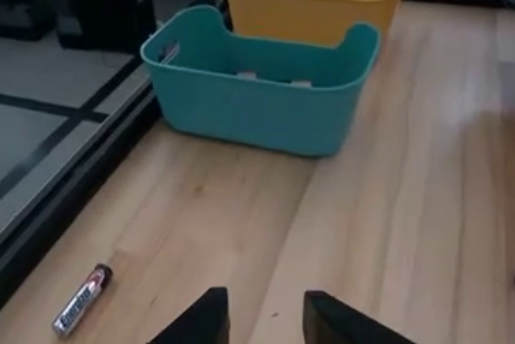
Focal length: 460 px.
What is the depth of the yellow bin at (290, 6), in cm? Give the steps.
Actual size ≈ 13.9 cm
Edges: (231, 7), (396, 7)
Apparent size = 396 − 231 = 165 px
Distance = focal length × actual size / apparent size = 460 × 13.9 / 165 = 38.8 cm
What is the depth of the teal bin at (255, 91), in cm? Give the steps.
Actual size ≈ 13.5 cm
Edges: (149, 69), (359, 92)
Apparent size = √((359 − 149)² + (92 − 69)²) = 211 px
Distance = focal length × actual size / apparent size = 460 × 13.5 / 211 = 29.4 cm
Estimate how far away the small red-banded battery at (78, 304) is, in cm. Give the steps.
Actual size ≈ 4.3 cm
Edges: (56, 333), (107, 267)
Apparent size = √((107 − 56)² + (333 − 267)²) = 83 px
Distance = focal length × actual size / apparent size = 460 × 4.3 / 83 = 23.8 cm
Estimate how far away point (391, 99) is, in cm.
36.2
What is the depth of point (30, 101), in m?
2.007
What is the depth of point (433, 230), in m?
0.267
